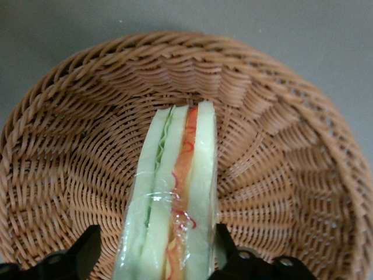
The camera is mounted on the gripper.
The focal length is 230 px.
- Depth-wise, which is further back, the surface at column 218, row 162 or the sandwich near column 175, row 198?
- Of the surface at column 218, row 162 and the sandwich near column 175, row 198, the one sitting further away is the surface at column 218, row 162.
- Which sits closer to the camera, the surface at column 28, row 266 or the surface at column 186, row 209, in this frame?
- Of the two, the surface at column 28, row 266 and the surface at column 186, row 209, the one nearest the camera is the surface at column 186, row 209.
- Need the farther of the surface at column 361, row 109 and the surface at column 47, row 85 from the camera.
- Of the surface at column 361, row 109 and the surface at column 47, row 85, the one sitting further away is the surface at column 361, row 109.
- Depth of the surface at column 348, row 165 from the viewer?
- Measured from the camera, the surface at column 348, row 165 is 5.7 inches away.
- distance camera the surface at column 179, row 36
- Relative to the camera, the surface at column 179, row 36 sits at a depth of 5.4 inches.
